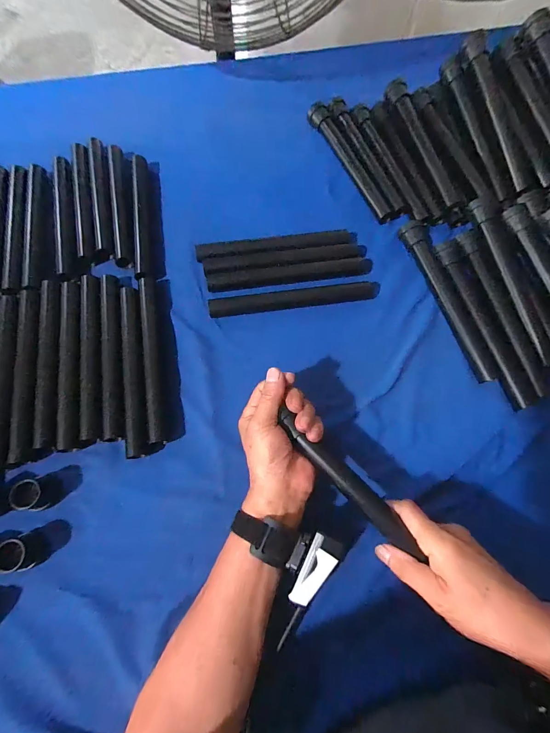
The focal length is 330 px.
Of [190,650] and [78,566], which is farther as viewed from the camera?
[78,566]

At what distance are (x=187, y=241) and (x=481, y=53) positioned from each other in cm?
53.1

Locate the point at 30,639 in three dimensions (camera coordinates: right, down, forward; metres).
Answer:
(-0.240, 0.268, 0.322)

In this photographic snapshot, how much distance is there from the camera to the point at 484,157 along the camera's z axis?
512mm

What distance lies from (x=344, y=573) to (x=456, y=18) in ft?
4.101

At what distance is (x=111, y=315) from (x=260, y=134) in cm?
42.1

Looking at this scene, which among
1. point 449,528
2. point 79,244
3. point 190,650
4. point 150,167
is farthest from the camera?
point 150,167

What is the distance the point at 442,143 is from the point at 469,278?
9.14 inches

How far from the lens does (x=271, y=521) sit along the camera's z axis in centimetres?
30.5

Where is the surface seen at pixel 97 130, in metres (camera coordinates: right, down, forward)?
(-0.338, -0.449, 0.624)

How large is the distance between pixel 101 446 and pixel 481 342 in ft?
1.611

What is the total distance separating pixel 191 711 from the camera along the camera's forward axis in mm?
250

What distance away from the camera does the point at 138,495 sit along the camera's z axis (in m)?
0.369

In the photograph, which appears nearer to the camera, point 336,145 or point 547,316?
point 547,316

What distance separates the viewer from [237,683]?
0.269m

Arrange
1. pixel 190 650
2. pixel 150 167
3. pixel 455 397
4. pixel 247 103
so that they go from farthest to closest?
pixel 247 103, pixel 150 167, pixel 455 397, pixel 190 650

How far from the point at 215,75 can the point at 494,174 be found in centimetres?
55.7

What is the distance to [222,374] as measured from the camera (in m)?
0.427

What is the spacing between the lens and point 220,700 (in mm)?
260

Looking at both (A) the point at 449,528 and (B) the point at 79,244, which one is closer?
(A) the point at 449,528

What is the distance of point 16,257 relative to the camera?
46.2 cm

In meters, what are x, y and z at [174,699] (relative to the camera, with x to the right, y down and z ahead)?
(-0.078, 0.256, 0.253)

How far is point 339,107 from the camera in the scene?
57.7 centimetres
